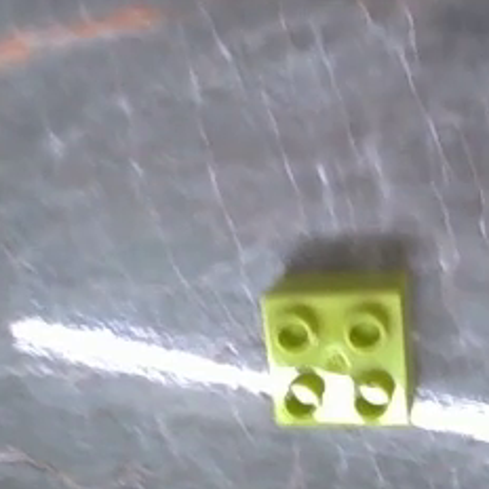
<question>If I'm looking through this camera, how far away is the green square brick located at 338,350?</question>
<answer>Approximately 0.184 metres</answer>
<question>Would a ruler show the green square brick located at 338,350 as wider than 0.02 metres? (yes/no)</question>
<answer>Yes</answer>
